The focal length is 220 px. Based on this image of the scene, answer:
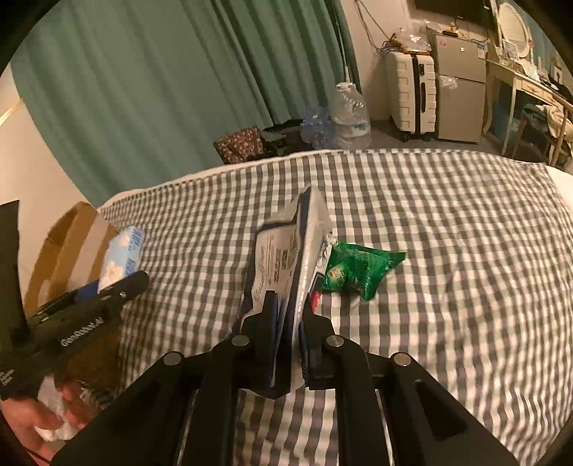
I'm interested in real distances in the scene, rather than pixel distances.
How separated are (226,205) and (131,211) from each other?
0.910 feet

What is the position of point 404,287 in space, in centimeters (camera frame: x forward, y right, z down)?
(18.3, 11.2, 4.4)

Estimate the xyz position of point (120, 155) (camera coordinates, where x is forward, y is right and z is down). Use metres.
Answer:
(0.649, -0.662, -0.337)

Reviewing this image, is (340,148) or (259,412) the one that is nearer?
(259,412)

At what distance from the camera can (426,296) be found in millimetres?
171

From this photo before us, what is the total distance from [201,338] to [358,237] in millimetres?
206

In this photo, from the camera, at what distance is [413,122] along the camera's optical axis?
110.4 cm

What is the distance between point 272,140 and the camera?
151.4cm

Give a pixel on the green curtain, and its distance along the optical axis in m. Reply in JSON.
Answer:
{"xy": [161, 90], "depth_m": 0.769}

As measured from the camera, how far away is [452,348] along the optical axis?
0.438ft

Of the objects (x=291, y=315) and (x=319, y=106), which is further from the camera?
(x=319, y=106)

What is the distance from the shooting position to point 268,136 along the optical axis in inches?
61.58

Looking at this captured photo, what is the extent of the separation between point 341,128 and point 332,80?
59.6cm

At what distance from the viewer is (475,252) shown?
0.561 ft

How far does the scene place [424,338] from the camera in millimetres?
151

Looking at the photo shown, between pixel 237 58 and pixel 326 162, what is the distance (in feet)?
5.554

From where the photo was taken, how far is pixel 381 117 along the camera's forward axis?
1438mm

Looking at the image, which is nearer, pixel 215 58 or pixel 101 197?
pixel 101 197
